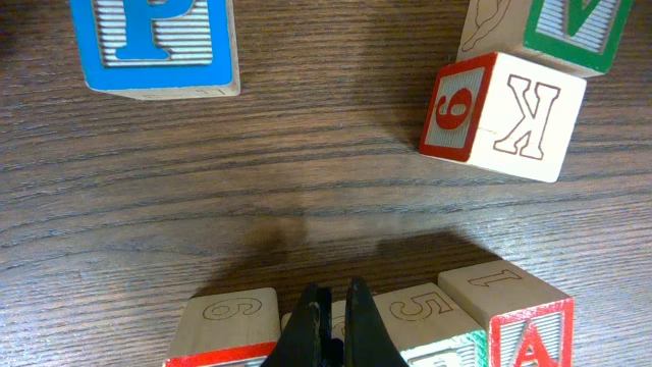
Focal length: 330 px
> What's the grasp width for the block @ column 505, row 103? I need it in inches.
It measures about 1.2in.
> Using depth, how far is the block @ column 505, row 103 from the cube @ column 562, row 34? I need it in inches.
~0.9in
